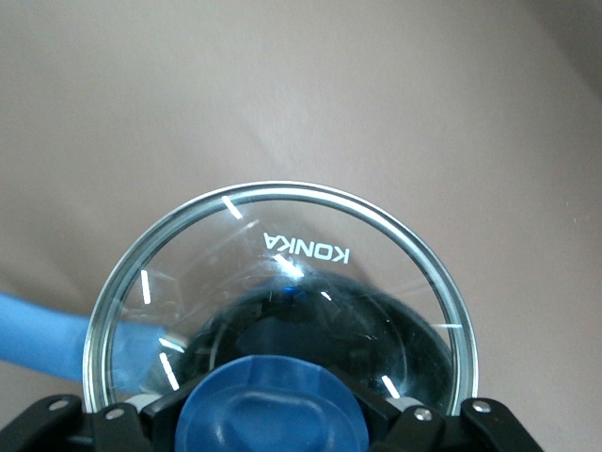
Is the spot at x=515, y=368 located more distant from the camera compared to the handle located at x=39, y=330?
Yes.

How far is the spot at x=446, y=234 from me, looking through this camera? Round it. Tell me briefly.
Around 28 centimeters.

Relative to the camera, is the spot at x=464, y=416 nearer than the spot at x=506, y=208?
Yes.

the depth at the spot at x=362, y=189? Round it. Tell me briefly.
27 centimeters from the camera.

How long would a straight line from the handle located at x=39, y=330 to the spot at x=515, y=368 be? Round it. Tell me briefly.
32 centimeters

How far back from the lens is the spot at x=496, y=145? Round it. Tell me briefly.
Around 28 centimeters.

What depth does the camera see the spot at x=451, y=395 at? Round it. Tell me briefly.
Approximately 16 centimeters.

